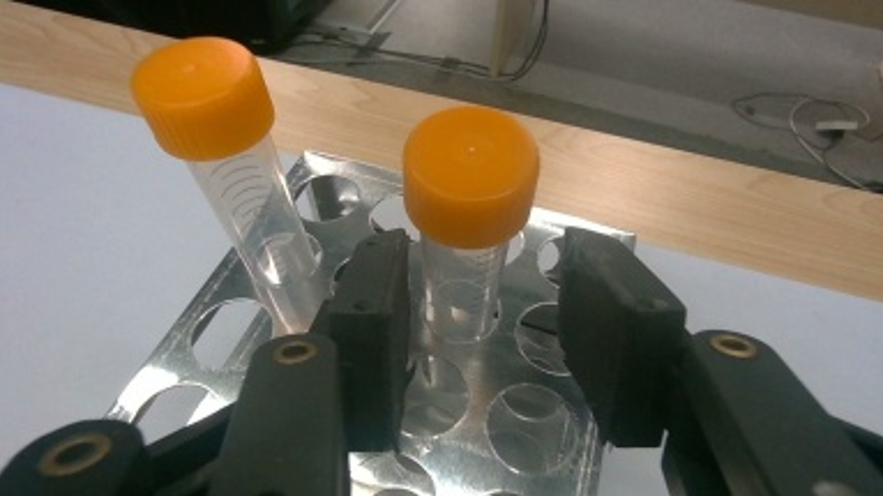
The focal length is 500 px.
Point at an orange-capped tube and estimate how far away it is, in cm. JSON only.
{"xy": [471, 148], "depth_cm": 7.1}
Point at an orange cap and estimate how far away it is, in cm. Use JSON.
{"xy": [199, 93], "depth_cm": 8.0}
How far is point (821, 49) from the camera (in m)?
1.70
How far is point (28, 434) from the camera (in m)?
0.17
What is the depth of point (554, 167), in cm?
28.9
